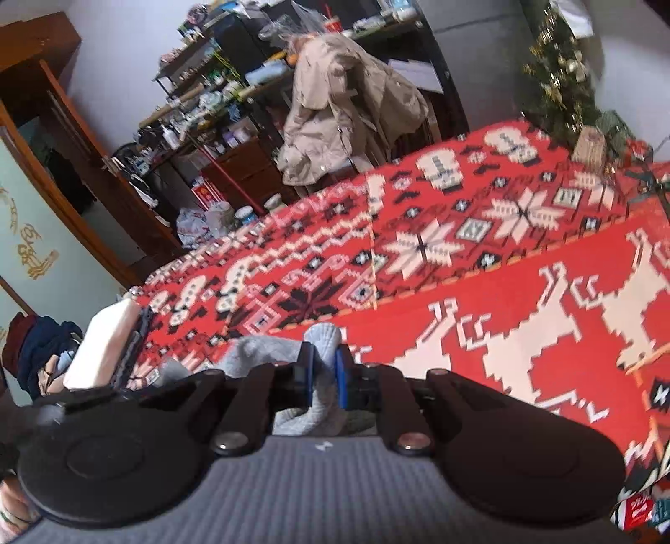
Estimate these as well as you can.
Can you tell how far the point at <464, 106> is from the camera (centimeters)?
123.8 cm
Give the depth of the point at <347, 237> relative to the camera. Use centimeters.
44.0 cm
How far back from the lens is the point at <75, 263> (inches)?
59.3 in
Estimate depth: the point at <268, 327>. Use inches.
15.2 in
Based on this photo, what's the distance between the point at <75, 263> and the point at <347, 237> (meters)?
1.920 m
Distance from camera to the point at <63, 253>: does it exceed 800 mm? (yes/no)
Yes
